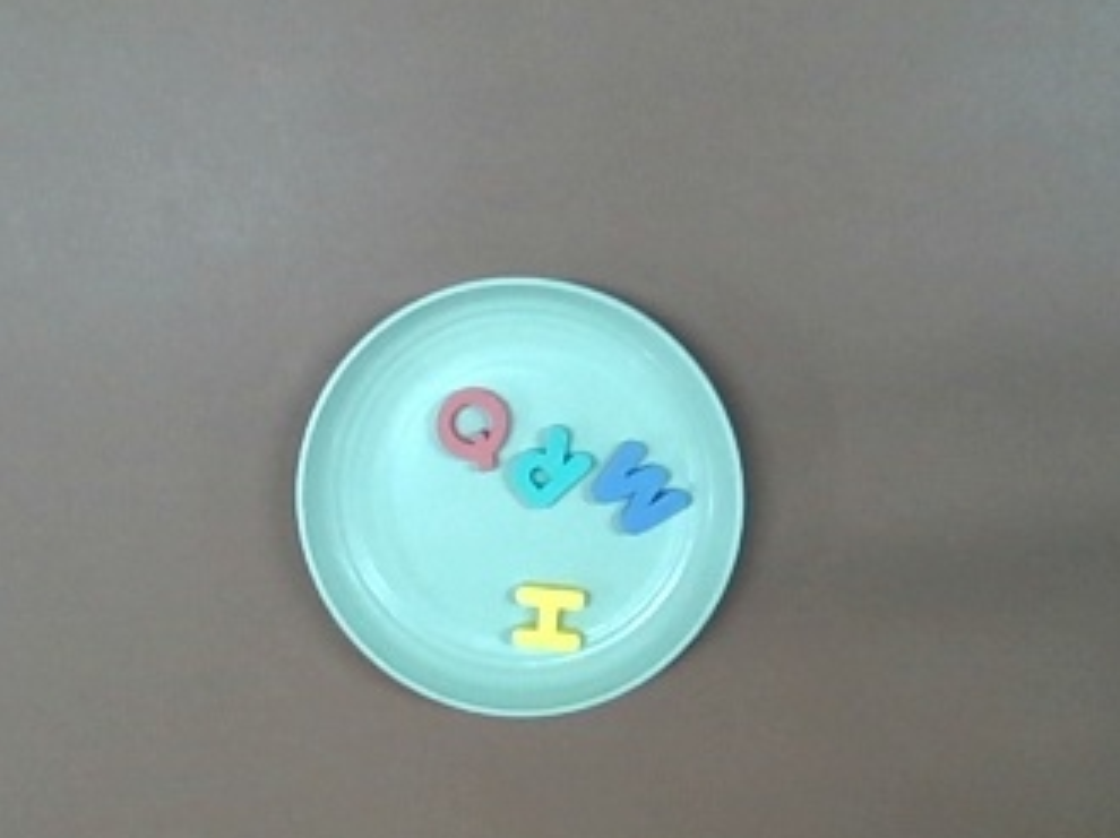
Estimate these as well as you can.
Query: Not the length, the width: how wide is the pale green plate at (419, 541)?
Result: about 7.8 inches
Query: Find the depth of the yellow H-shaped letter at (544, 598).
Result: about 24.1 inches
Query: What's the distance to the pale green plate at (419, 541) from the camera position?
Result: about 24.3 inches
